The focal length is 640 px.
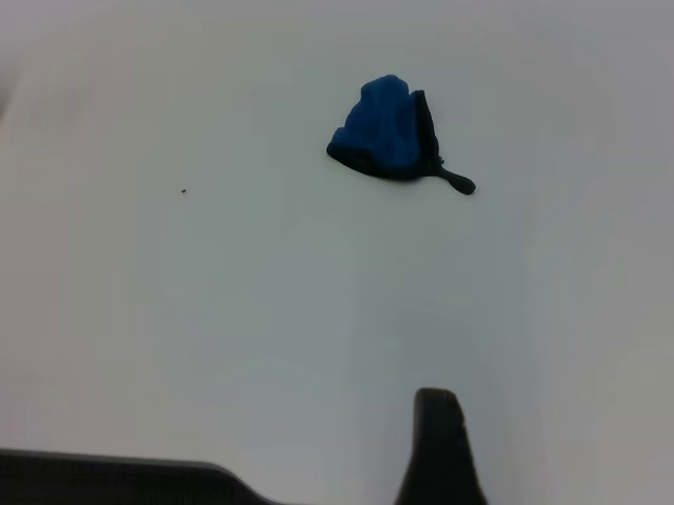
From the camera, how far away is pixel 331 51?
69.1 centimetres

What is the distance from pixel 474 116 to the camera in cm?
63.7

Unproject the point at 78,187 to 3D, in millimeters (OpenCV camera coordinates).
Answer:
(-235, -65, 601)

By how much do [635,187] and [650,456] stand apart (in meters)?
0.24

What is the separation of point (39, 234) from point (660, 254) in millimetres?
540

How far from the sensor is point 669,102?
2.101 feet

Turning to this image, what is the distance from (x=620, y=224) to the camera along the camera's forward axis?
1.854 ft

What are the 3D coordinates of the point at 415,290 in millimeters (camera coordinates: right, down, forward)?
(70, 28, 535)

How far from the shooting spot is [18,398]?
1.623 ft

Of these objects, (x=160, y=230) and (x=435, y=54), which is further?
(x=435, y=54)

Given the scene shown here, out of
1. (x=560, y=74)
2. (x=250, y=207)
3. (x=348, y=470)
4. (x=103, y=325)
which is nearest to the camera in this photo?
(x=348, y=470)

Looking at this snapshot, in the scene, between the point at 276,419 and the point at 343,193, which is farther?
the point at 343,193

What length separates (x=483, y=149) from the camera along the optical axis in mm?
614

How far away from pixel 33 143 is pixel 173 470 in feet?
1.18

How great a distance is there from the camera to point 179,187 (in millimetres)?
598

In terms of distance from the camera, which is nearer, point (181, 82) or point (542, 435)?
point (542, 435)

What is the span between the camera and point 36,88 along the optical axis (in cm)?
66.9

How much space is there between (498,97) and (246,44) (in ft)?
0.90

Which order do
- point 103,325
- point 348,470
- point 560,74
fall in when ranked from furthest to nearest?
point 560,74 → point 103,325 → point 348,470

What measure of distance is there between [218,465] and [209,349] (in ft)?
0.30

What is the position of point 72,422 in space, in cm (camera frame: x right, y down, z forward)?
(-19.4, 12.3, 48.4)

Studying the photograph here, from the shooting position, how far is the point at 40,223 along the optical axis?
581 millimetres

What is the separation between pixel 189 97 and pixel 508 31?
0.35 m
